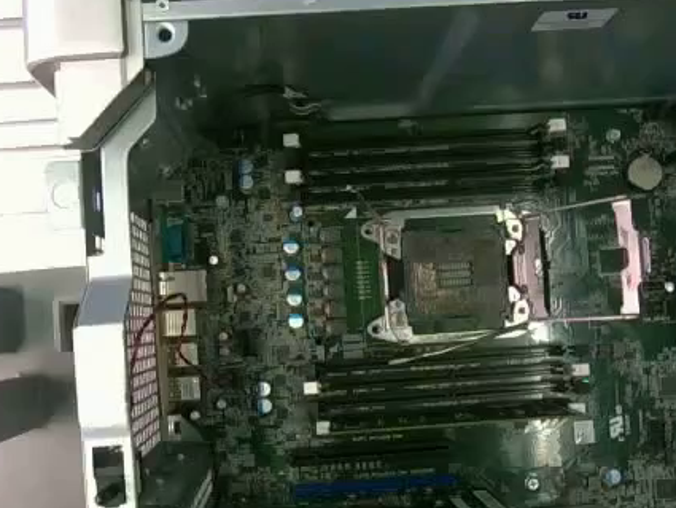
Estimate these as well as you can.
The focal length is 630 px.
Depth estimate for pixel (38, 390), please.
Depth: 347 mm.

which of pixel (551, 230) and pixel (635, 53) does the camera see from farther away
Pixel (551, 230) is more distant.

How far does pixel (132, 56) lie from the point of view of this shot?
Roughly 213 mm from the viewpoint.

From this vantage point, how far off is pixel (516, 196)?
Close to 371 mm.

